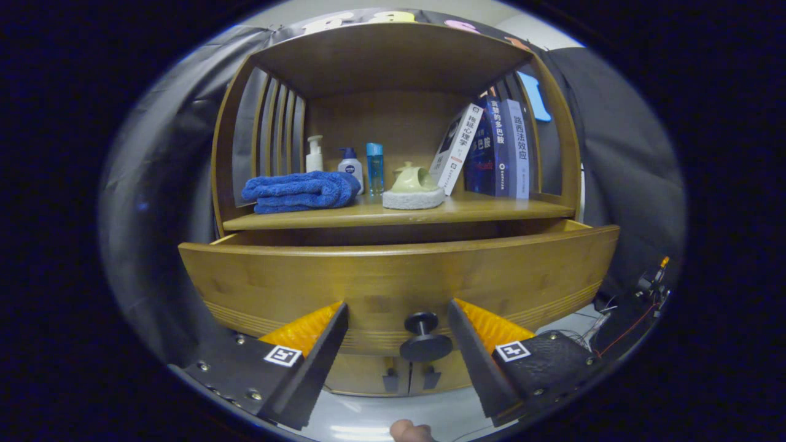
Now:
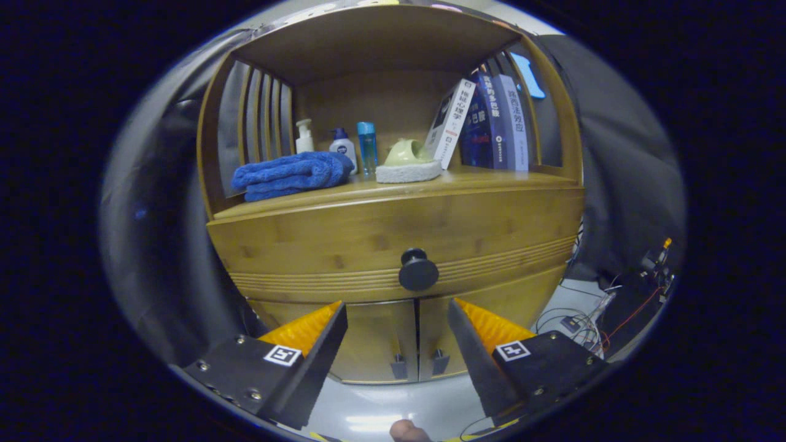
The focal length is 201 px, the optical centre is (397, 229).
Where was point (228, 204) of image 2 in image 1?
[237, 213]
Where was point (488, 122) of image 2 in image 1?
[493, 149]
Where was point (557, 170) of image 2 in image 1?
[556, 198]
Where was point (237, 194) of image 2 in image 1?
[247, 204]
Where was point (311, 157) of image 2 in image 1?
[322, 177]
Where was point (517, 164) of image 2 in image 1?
[518, 192]
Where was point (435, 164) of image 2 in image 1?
[439, 192]
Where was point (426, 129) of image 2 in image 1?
[432, 153]
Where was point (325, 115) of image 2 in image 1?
[336, 132]
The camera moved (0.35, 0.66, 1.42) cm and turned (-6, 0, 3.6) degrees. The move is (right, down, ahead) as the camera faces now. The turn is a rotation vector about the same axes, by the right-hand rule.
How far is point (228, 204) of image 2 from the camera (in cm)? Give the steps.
Match in image 1: (237, 213)
Lens distortion: too large to triangulate
Depth by eye ≈ 22.1 cm
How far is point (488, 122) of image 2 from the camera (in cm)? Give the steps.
Match in image 1: (493, 149)
Lens distortion: too large to triangulate
Depth by eye ≈ 32.2 cm
